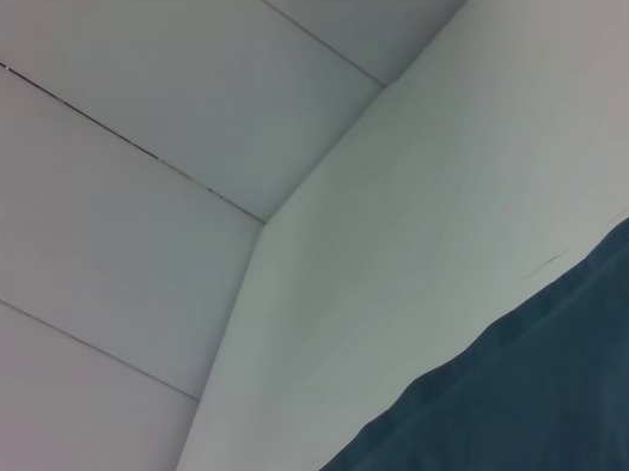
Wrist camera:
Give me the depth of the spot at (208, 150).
About 124.1 cm.
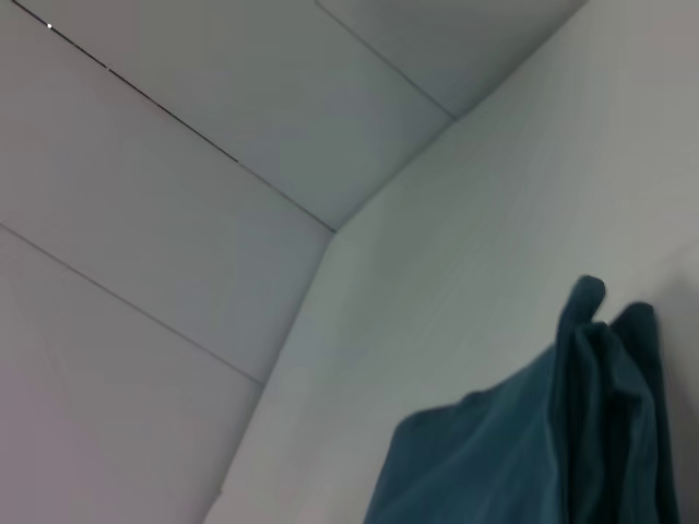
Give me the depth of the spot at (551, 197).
About 65.2 cm.
